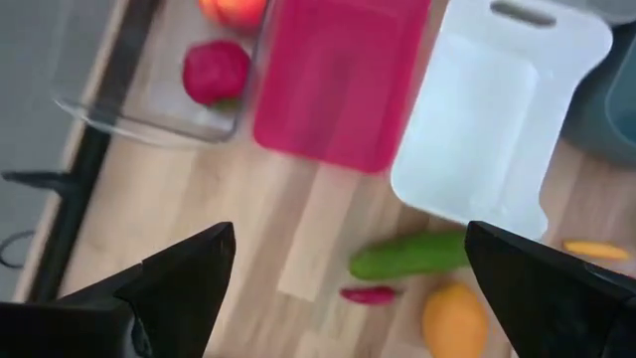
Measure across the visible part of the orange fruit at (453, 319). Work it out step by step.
Real size ≈ 6.1 cm
Opposite edges: (421, 319), (488, 319)
Size in the image = 488 - 421 = 67 px
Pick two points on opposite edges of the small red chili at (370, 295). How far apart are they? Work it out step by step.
Real size ≈ 5.6 cm
Opposite edges: (343, 297), (397, 294)
Size in the image = √((397 - 343)² + (297 - 294)²) = 54 px
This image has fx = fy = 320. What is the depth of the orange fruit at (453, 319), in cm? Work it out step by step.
Distance = focal length × real size / size in the image = 320 × 6.1 / 67 = 29.1 cm
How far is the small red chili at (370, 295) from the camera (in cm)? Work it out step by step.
Distance = focal length × real size / size in the image = 320 × 5.6 / 54 = 33.2 cm
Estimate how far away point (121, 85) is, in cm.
34.2
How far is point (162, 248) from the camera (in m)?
0.349
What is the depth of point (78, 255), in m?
0.349
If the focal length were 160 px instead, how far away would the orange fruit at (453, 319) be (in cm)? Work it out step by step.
Distance = focal length × real size / size in the image = 160 × 6.1 / 67 = 14.6 cm
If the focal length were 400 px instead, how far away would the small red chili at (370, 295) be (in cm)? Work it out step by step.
Distance = focal length × real size / size in the image = 400 × 5.6 / 54 = 41.5 cm
